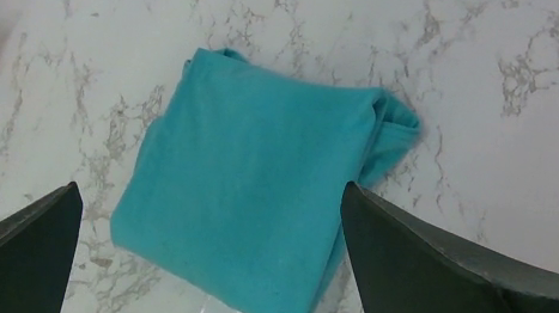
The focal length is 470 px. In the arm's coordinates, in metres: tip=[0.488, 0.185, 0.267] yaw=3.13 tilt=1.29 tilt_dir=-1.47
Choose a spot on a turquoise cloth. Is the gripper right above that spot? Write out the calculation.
Turquoise cloth: pixel (254, 151)
Spot straight below the gripper: (327, 273)
Error right in the image ≈ -0.049 m
Error up in the image ≈ 0.100 m
Image right, in the arm's axes = (cos(yaw), sin(yaw)) = (cos(3.13), sin(3.13)) = (-1.000, 0.012)
Image up, in the arm's axes = (-sin(yaw), cos(yaw)) = (-0.012, -1.000)
Move = error right · image right + error up · image up = -0.049 · (-1.000, 0.012) + 0.100 · (-0.012, -1.000) = (0.048, -0.101) m
New position = tip + move = (0.488, 0.185) + (0.048, -0.101) = (0.536, 0.084) m
Length of the move = √(0.048² + (-0.101)²) = 0.112 m
Lined up (within 0.02 m)? 0.112 ≥ 0.02, so no
